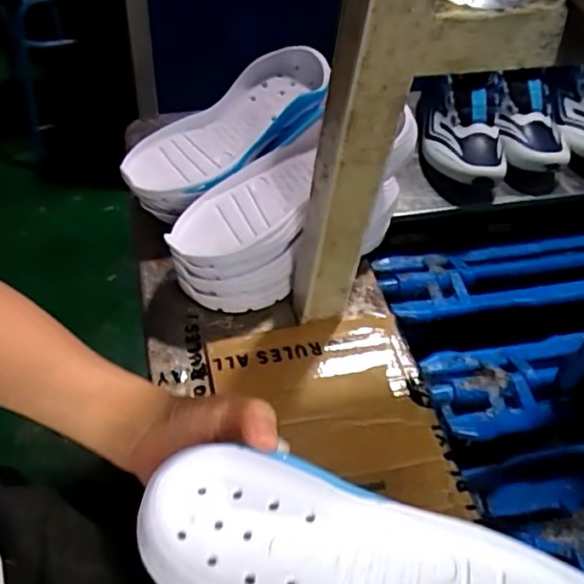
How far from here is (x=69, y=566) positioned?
508 mm

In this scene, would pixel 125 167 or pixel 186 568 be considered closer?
pixel 186 568

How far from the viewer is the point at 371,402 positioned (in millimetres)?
513

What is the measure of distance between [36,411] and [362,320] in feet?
1.032

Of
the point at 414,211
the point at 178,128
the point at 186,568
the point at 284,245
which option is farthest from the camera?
the point at 414,211

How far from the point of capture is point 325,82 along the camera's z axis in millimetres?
585

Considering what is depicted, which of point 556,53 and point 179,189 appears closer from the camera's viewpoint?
point 556,53

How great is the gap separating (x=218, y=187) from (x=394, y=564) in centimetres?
38.0

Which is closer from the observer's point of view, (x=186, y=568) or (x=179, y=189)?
(x=186, y=568)

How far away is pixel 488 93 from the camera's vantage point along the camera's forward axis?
0.710 metres

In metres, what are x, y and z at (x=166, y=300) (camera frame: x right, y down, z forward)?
(-0.125, 0.008, 0.566)

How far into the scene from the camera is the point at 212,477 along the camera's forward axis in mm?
298

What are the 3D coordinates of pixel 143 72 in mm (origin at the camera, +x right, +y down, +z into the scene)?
(-399, -588, 1518)

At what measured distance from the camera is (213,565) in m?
0.273

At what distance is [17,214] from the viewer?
1.757 meters

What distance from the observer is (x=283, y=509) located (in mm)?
296

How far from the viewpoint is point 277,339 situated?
54.2 centimetres

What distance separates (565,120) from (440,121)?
17.1 cm

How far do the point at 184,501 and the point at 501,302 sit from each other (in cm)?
49.7

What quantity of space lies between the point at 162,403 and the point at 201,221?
0.226 metres

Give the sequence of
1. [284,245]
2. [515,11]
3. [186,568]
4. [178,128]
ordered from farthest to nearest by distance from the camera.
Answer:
[178,128] > [284,245] > [515,11] > [186,568]

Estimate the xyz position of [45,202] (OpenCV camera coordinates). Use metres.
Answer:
(-0.754, -0.273, 1.708)

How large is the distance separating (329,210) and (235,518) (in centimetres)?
24.6
